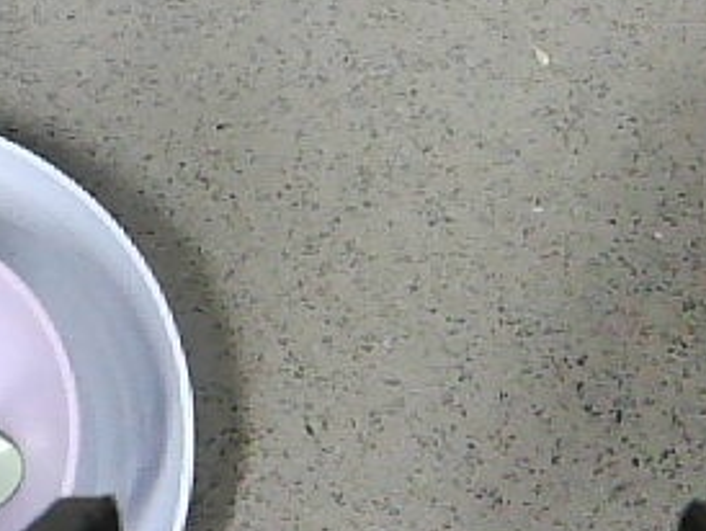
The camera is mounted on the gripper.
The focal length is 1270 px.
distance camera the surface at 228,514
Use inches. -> It's roughly 15.1 in from the lens.
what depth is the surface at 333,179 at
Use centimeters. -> The camera is 43.2 cm from the surface at 333,179.
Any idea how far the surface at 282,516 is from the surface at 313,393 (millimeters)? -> ~40 mm
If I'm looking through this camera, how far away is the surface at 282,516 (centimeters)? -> The surface at 282,516 sits about 38.3 cm away.
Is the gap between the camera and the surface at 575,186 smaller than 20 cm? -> No.
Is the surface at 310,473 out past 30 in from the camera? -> No.
